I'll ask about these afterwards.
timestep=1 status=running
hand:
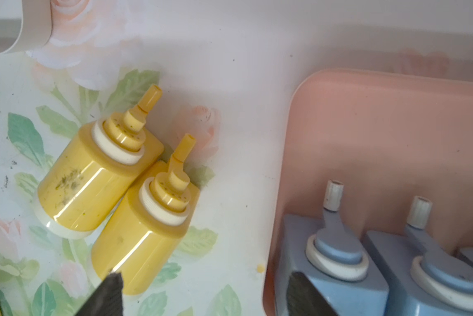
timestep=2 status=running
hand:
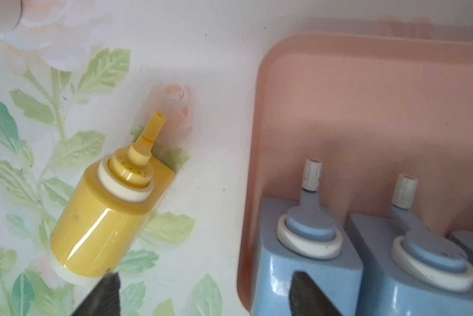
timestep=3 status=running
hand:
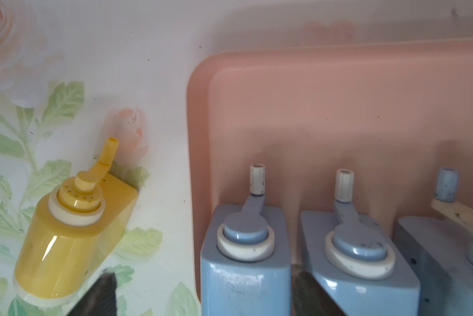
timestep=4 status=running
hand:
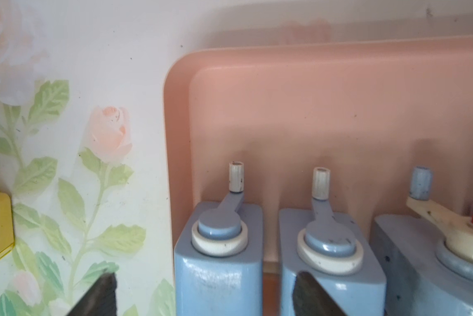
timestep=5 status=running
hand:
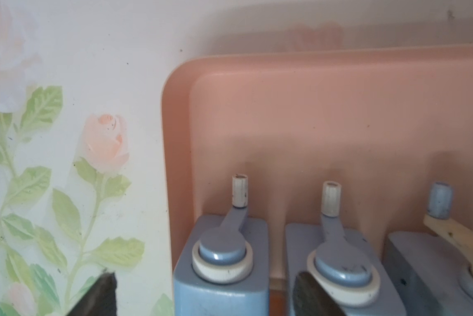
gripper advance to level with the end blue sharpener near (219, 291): 32 mm
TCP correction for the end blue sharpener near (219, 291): Right: 7 mm, then down: 50 mm
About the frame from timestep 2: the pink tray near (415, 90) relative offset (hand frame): Right: 144 mm, then up: 23 mm, then forward: 120 mm
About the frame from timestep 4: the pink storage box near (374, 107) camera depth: 199 mm
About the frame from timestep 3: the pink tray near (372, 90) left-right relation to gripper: Right
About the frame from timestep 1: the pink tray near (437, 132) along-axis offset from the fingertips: 122 mm
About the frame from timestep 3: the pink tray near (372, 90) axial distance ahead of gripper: 126 mm
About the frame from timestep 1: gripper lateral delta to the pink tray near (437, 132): Right: 173 mm
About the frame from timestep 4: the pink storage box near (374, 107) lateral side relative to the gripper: Right
